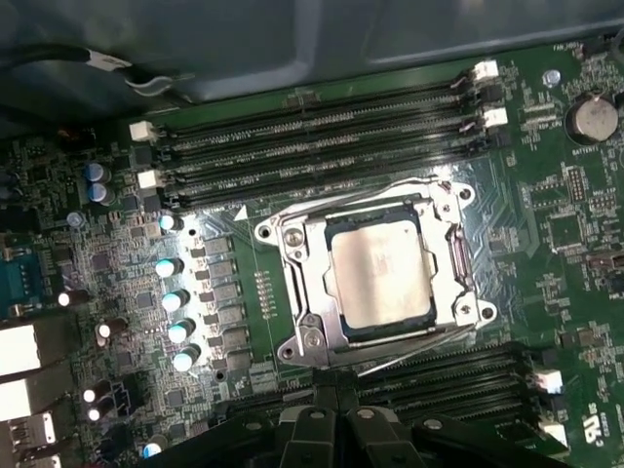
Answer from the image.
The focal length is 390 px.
lens-to-point [387, 201] distance:
6.9in.
camera range to point [414, 77]:
7.1in.
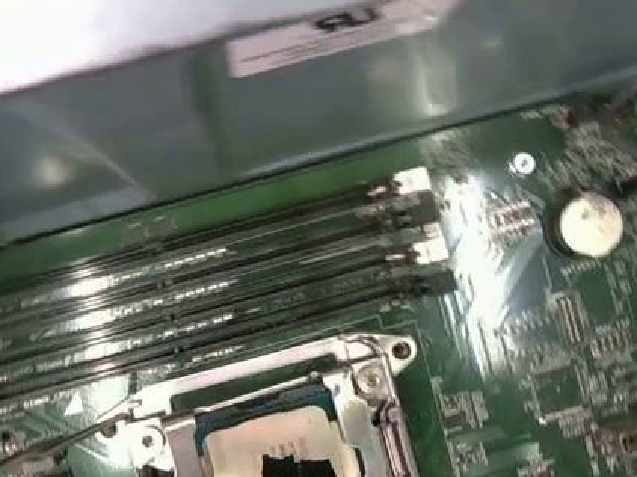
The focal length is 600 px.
lens-to-point [266, 115] distance:
4.6in.
camera range to point [77, 200]:
6.1in.
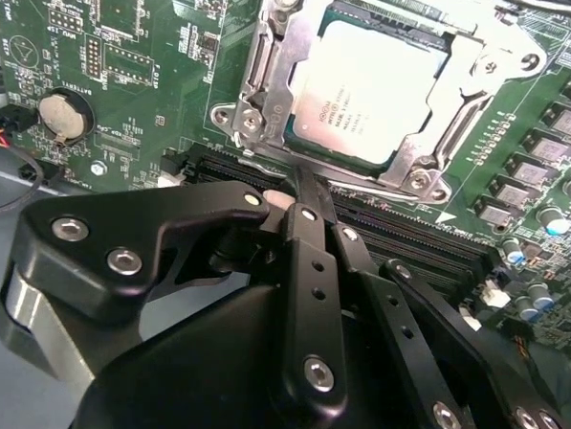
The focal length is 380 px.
lens-to-point [53, 63] distance:
6.0in.
camera range to point [534, 110]:
5.3in.
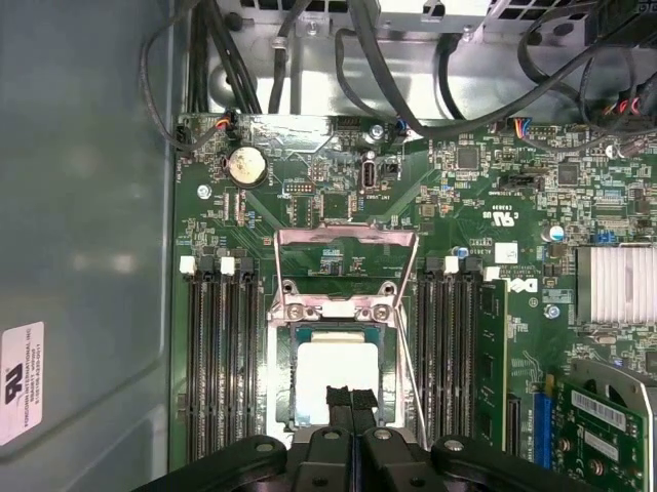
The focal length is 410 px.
lens-to-point [6, 299] distance:
4.2in.
camera range to point [416, 162]:
9.1in.
